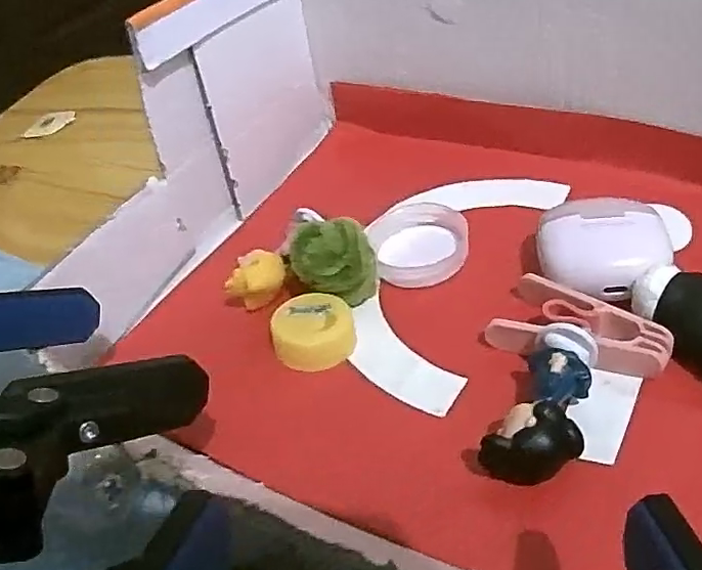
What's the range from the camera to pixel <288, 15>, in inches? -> 11.7in.
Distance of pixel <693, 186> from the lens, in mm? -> It's 251mm away.
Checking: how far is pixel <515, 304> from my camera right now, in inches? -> Close to 9.0in.
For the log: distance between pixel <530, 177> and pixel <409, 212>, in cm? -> ~6.3cm
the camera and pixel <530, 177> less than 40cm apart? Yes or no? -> yes
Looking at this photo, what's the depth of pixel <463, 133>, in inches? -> It's about 11.9in away.
